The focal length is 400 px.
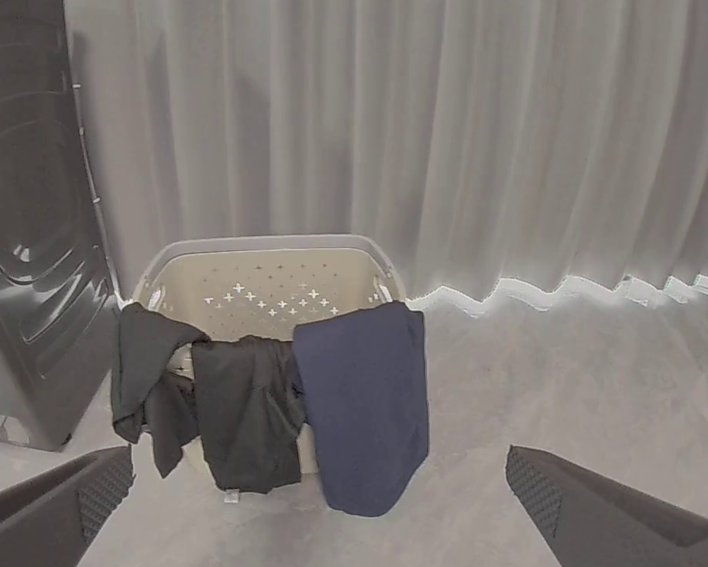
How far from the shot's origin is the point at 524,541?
588mm

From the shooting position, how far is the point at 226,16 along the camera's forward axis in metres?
0.777

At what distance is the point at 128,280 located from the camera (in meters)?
1.025

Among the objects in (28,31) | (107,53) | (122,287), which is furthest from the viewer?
(122,287)

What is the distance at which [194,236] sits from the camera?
990 mm

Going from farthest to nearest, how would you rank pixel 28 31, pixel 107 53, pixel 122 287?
pixel 122 287 → pixel 107 53 → pixel 28 31

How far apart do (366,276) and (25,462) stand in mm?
763

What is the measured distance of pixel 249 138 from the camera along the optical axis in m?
0.915

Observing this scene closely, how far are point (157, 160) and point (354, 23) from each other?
58.1 cm

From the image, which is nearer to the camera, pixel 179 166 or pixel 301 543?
pixel 301 543

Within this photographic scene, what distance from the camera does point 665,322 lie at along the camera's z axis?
113.5cm

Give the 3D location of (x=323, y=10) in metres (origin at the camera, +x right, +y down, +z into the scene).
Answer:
(-0.057, -0.603, 0.771)

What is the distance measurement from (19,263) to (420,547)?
0.788 metres

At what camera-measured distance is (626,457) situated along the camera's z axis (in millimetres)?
724

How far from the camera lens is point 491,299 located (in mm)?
1218

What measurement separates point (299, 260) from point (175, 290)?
227mm

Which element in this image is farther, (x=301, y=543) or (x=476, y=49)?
(x=476, y=49)

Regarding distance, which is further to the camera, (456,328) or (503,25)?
(456,328)

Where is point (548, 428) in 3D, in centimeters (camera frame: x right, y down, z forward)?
(41.2, 30.9, 79.8)

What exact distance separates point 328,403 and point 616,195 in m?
1.084

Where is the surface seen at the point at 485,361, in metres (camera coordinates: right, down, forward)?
(0.325, 0.194, 0.979)

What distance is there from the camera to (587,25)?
0.813 meters

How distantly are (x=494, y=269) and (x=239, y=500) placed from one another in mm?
862
